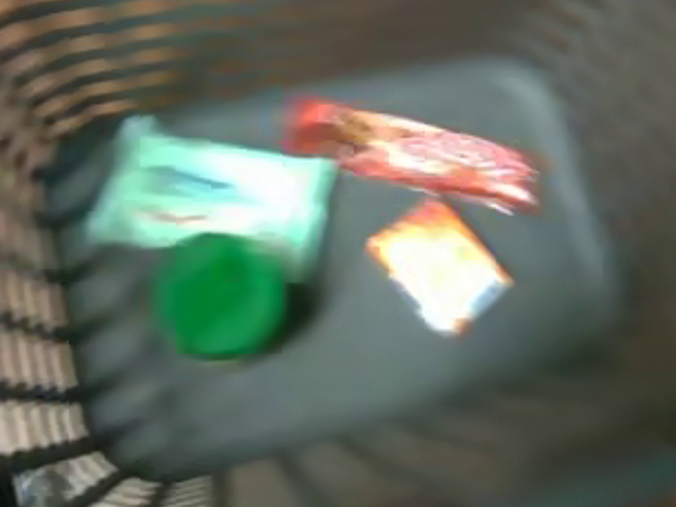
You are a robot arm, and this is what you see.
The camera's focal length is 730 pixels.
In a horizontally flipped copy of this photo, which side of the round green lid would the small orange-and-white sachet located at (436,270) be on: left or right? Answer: left
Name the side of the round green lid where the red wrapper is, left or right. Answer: right
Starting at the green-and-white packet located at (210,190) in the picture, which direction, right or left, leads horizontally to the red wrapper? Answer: right
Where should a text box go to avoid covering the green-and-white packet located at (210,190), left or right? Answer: right
